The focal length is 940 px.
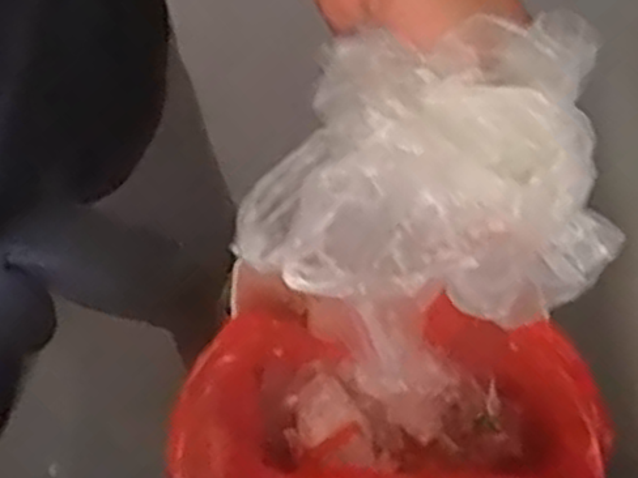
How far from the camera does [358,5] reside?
41.7cm

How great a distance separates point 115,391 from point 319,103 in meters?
0.87

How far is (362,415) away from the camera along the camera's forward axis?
684 millimetres

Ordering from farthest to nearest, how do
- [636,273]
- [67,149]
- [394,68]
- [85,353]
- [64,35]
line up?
[85,353] → [636,273] → [394,68] → [67,149] → [64,35]

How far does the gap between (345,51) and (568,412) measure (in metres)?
0.28

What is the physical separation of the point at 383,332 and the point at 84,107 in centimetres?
25.1

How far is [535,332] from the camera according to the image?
601 millimetres

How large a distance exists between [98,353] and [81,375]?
40mm

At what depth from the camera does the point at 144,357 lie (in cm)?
121.3

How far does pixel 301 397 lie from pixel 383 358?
153 millimetres

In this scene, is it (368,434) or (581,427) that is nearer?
(581,427)

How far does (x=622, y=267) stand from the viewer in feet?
2.07

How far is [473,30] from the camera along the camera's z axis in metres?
0.36

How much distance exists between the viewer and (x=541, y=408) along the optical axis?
59.9 centimetres

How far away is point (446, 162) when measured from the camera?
0.40 meters

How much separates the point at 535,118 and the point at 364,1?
0.10 m

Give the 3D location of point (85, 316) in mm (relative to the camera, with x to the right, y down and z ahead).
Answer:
(-303, 101, 1235)

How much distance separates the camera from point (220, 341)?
604 mm

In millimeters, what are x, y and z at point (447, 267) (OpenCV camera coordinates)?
(56, 12, 407)

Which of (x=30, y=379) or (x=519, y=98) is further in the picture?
(x=30, y=379)

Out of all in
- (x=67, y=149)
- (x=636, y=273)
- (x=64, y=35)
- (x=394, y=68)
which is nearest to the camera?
(x=64, y=35)

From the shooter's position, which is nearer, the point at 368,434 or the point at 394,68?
the point at 394,68

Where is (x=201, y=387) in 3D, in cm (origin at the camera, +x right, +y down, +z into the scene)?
(-7.2, 9.2, 58.5)
